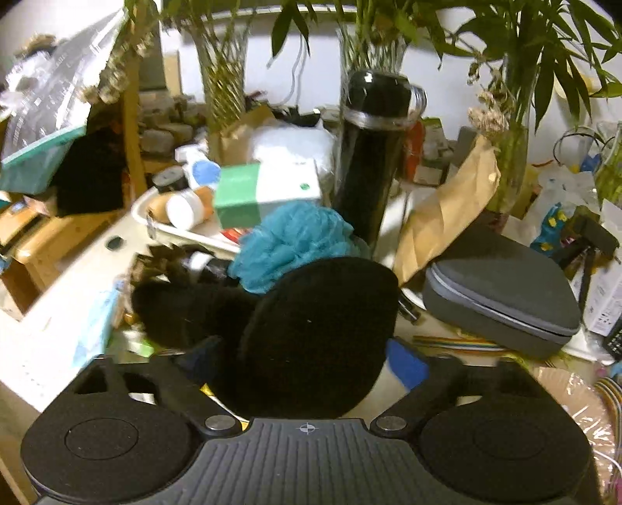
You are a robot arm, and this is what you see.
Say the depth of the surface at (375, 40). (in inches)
10.8 in.

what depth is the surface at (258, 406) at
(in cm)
15.0 cm.

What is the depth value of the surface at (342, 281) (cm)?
15.6 cm.

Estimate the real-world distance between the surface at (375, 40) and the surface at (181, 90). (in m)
1.093 m.

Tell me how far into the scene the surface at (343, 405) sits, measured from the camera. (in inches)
6.9 in.

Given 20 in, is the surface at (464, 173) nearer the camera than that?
Yes.

